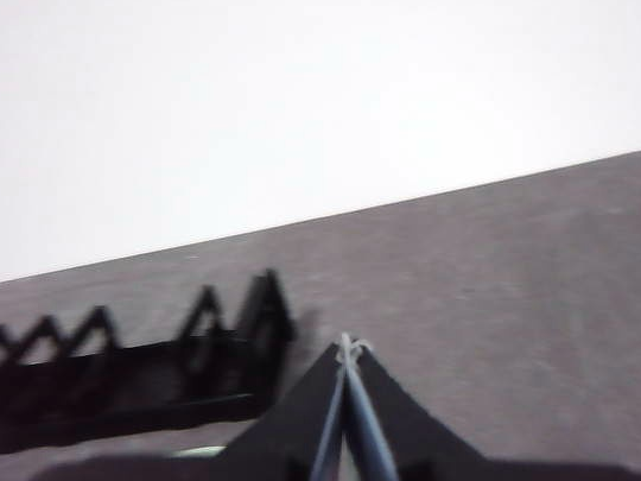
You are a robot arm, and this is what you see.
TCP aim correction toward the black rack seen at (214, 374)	left by 13 centimetres and down by 21 centimetres
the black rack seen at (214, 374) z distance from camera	49 centimetres
